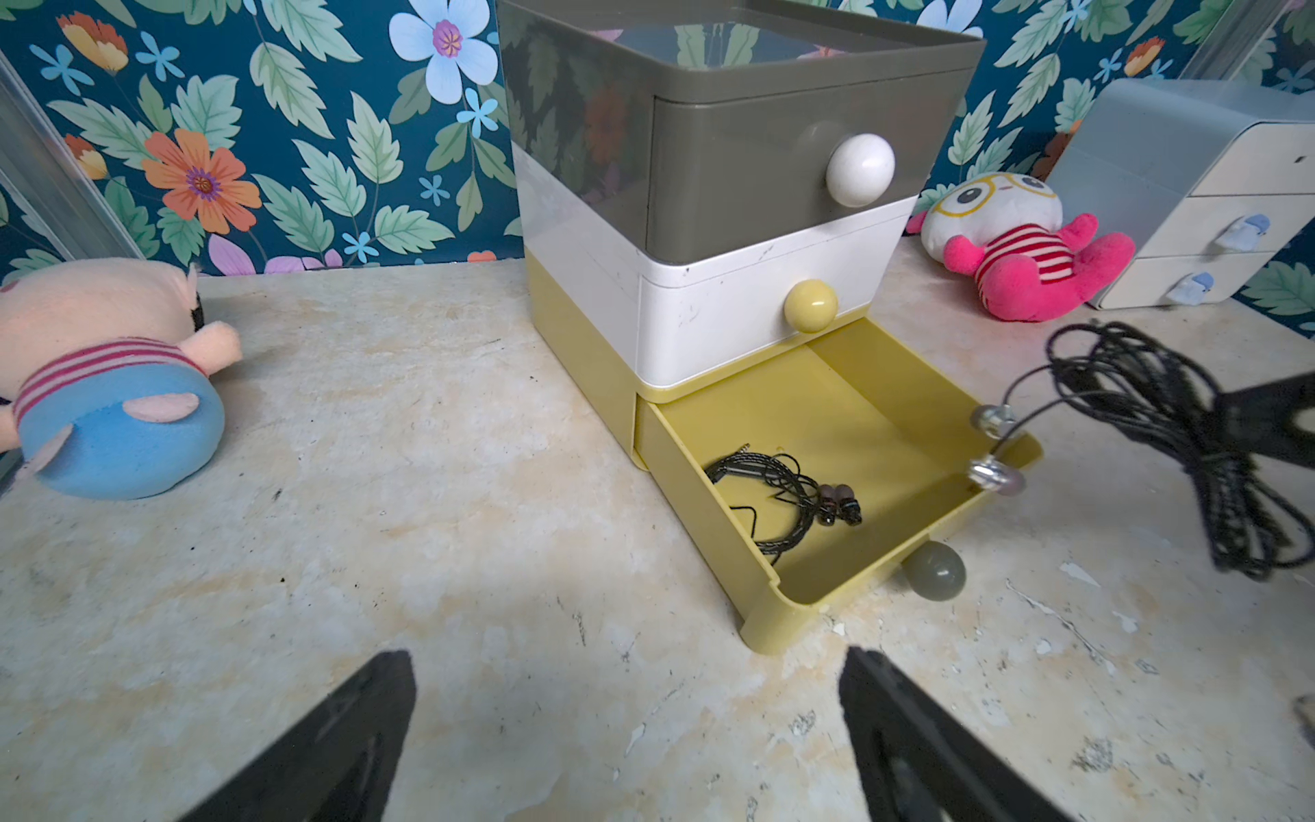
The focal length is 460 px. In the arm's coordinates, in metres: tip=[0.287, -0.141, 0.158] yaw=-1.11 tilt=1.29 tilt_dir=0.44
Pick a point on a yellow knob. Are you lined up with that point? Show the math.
Yellow knob: at (810, 301)
Where the gripper would land if it went straight down: (616, 811)
Error right in the picture: about 0.099 m
Error up in the picture: about 0.191 m
Picture right, in the arm's axes = (cos(yaw), sin(yaw)) = (cos(-1.11), sin(-1.11)) = (0.445, -0.896)
Picture up, in the arm's axes = (-sin(yaw), cos(yaw)) = (0.896, 0.445)
Move = error right * picture right + error up * picture up = 0.099 * (0.445, -0.896) + 0.191 * (0.896, 0.445) = (0.215, -0.004) m
Target = tip + move = (0.287, -0.141) + (0.215, -0.004) = (0.502, -0.145) m
Length of the move = sqrt(0.215^2 + (-0.004)^2) = 0.215 m
Lined up (within 0.02 m)? 0.215 >= 0.02, so no
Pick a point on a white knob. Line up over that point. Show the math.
White knob: at (860, 169)
Where the gripper would land if it went straight down: (616, 811)
Error right in the picture: about 0.099 m
Error up in the picture: about 0.184 m
Picture right, in the arm's axes = (cos(yaw), sin(yaw)) = (cos(-1.11), sin(-1.11)) = (0.445, -0.896)
Picture up, in the arm's axes = (-sin(yaw), cos(yaw)) = (0.896, 0.445)
Move = error right * picture right + error up * picture up = 0.099 * (0.445, -0.896) + 0.184 * (0.896, 0.445) = (0.209, -0.007) m
Target = tip + move = (0.287, -0.141) + (0.209, -0.007) = (0.496, -0.148) m
Length of the move = sqrt(0.209^2 + (-0.007)^2) = 0.209 m
Lined up before the move (within 0.02 m)? 0.209 >= 0.02, so no
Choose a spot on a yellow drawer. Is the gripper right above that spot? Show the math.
Yellow drawer: at (846, 403)
Where the gripper would land if it went straight down: (616, 811)
Error right in the picture: about 0.174 m
Error up in the picture: about 0.233 m
Picture right, in the arm's axes = (cos(yaw), sin(yaw)) = (cos(-1.11), sin(-1.11)) = (0.445, -0.896)
Picture up, in the arm's axes = (-sin(yaw), cos(yaw)) = (0.896, 0.445)
Move = error right * picture right + error up * picture up = 0.174 * (0.445, -0.896) + 0.233 * (0.896, 0.445) = (0.286, -0.052) m
Target = tip + move = (0.287, -0.141) + (0.286, -0.052) = (0.573, -0.193) m
Length of the move = sqrt(0.286^2 + (-0.052)^2) = 0.291 m
Lined up (within 0.02 m)? 0.291 >= 0.02, so no
